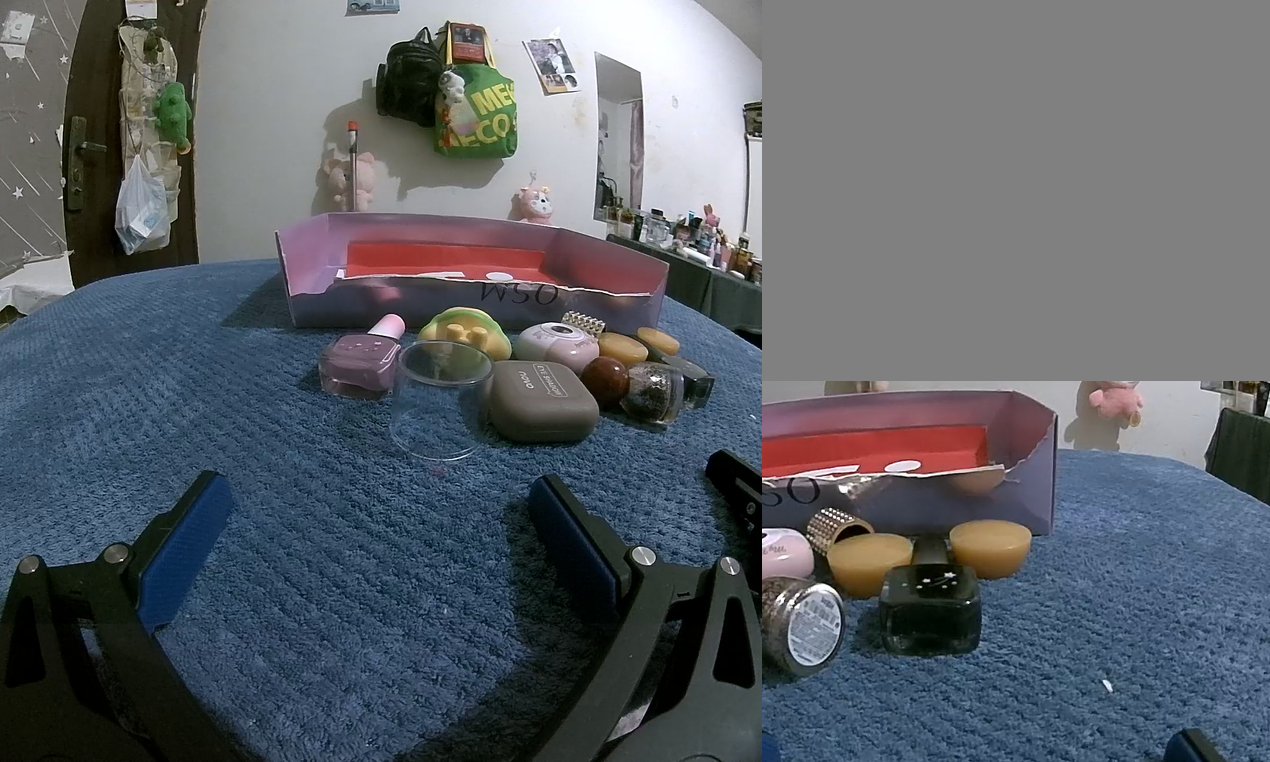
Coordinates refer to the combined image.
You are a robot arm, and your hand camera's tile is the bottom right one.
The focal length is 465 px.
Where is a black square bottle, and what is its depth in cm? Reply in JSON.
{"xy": [930, 607], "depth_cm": 14.8}
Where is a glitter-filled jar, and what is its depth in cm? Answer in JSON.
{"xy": [796, 626], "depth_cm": 13.7}
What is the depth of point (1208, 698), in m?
0.131
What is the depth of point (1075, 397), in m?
1.345
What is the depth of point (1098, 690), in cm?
13.8
